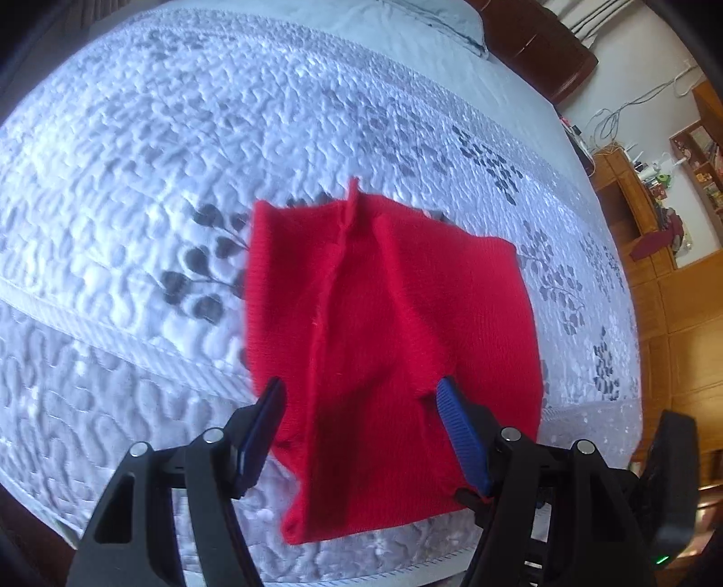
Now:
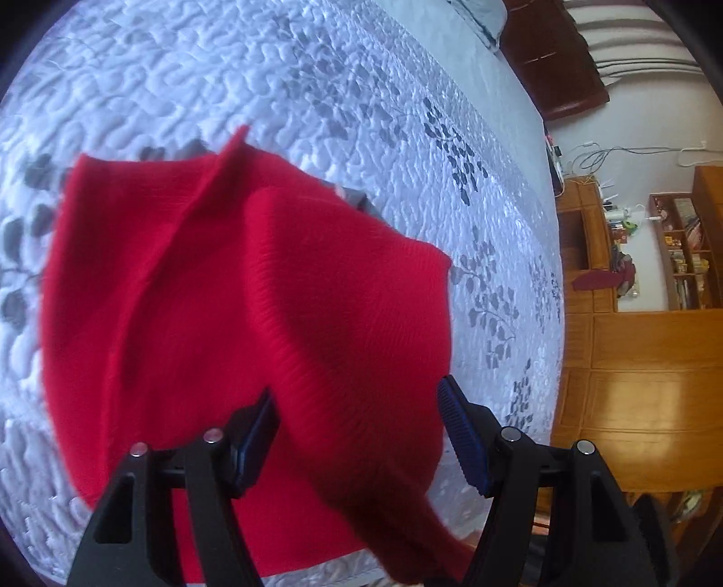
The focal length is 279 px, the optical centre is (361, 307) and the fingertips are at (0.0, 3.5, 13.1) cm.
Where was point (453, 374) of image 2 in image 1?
[540, 339]
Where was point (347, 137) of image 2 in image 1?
[414, 174]
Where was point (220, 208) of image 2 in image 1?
[361, 231]
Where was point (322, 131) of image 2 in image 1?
[397, 174]
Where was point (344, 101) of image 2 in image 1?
[400, 147]
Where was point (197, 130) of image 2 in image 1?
[319, 185]
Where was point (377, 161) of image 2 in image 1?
[440, 187]
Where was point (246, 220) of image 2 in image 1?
[377, 239]
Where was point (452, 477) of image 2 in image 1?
[560, 433]
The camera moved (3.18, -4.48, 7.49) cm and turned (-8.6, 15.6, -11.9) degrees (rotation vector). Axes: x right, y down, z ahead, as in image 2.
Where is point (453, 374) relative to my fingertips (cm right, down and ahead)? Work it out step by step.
In image 1: (540, 339)
Lens distortion: too large to triangulate
Depth ≈ 29.5 cm
Right of the camera ≈ 10.4 cm
Down from the camera ≈ 7.5 cm
From the fingertips = (right, down, depth) - fingertips = (10.4, 7.5, 29.5) - (0.0, 3.5, 13.1) = (10.4, 4.0, 16.4) cm
Between the fingers? no
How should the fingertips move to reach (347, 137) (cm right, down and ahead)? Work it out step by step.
In image 1: (414, 174)
Lens distortion: too large to triangulate
Depth ≈ 21.4 cm
Right of the camera ≈ -1.2 cm
Down from the camera ≈ -15.2 cm
From the fingertips = (right, down, depth) - fingertips = (-1.2, -15.2, 21.4) - (0.0, 3.5, 13.1) = (-1.2, -18.7, 8.3) cm
Between the fingers? no
